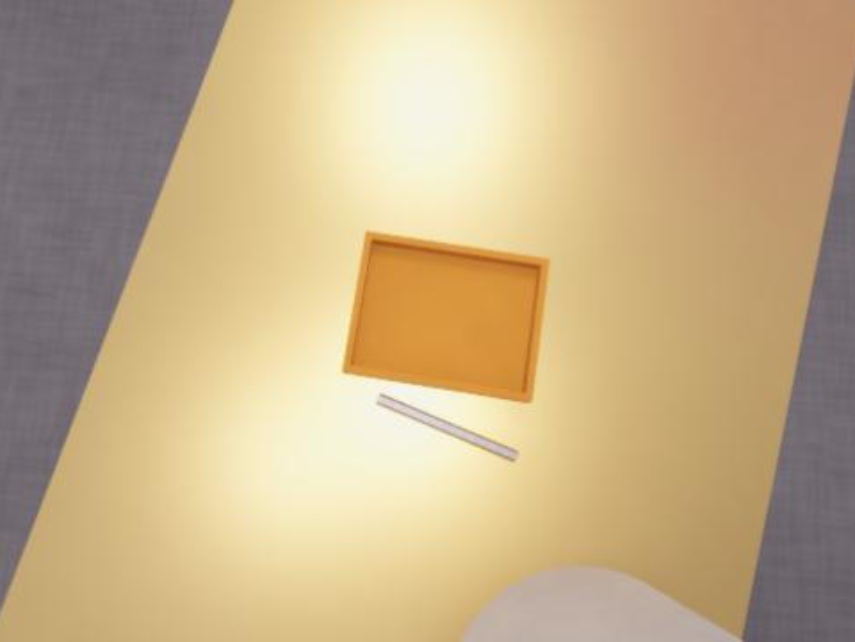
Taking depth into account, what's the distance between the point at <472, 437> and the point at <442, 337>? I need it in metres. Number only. 0.045
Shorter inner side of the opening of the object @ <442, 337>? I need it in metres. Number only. 0.056
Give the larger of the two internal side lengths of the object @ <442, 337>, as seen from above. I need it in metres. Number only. 0.075
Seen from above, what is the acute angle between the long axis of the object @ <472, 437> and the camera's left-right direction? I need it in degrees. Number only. 22
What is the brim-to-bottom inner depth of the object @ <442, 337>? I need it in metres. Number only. 0.008
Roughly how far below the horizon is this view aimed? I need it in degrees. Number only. 80
